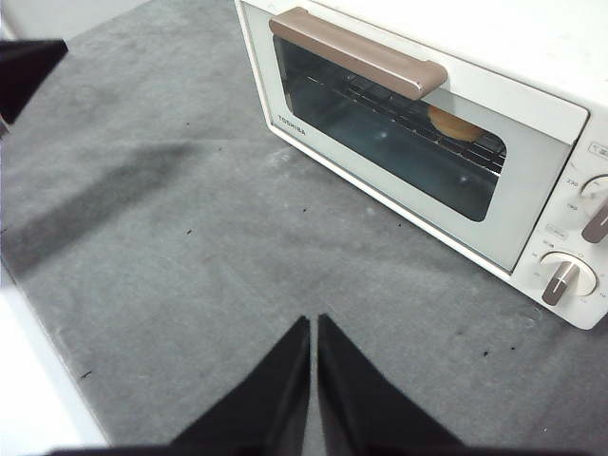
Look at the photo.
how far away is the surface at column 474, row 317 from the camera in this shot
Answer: 35.8 centimetres
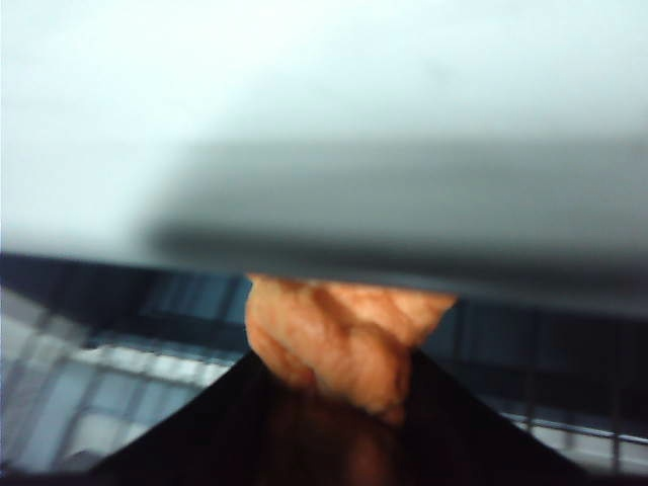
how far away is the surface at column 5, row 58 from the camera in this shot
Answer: 9.9 centimetres
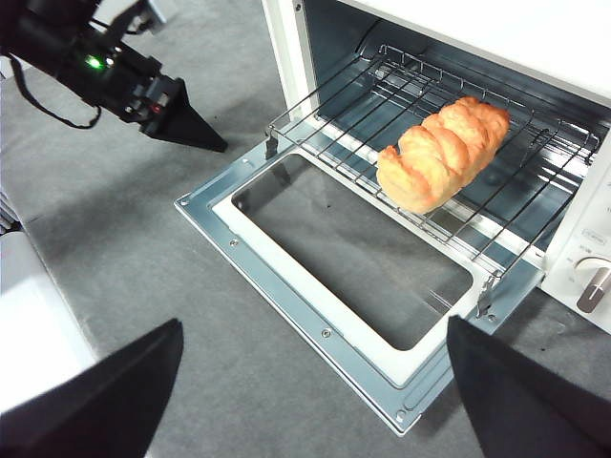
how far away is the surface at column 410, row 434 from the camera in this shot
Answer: 31.3 centimetres
